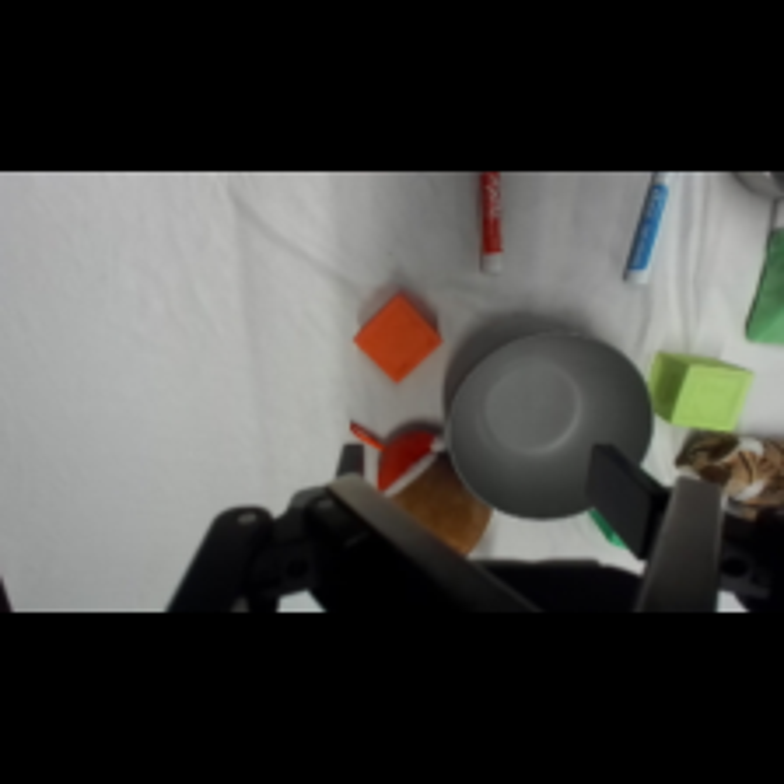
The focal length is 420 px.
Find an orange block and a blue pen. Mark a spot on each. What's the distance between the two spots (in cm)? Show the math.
Orange block: at (397, 337), depth ≈ 36.8 cm
Blue pen: at (642, 250), depth ≈ 37.4 cm
Gap across the image ≈ 23.1 cm
Depth gap = 37.4 - 36.8 = 0.6 cm
Straight-line distance = √(gap across the image² + depth gap²) = √(23.1² + 0.6²) = 23.1 cm
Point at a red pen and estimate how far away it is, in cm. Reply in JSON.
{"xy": [491, 211], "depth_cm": 36.5}
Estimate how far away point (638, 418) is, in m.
0.39
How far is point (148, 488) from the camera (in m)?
0.48
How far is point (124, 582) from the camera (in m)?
0.52
